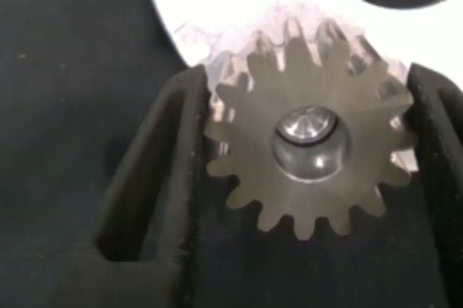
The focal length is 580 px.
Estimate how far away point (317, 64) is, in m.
0.11
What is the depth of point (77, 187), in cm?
17.3
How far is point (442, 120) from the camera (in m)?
0.10
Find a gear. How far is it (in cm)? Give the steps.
Location: (312, 102)
Endpoints: (308, 43), (308, 237)
Apparent size = 237 - 43 = 194 px
Real size ~ 3.9 cm
Depth = focal length * real size / apparent size = 580 * 3.9 / 194 = 11.7 cm
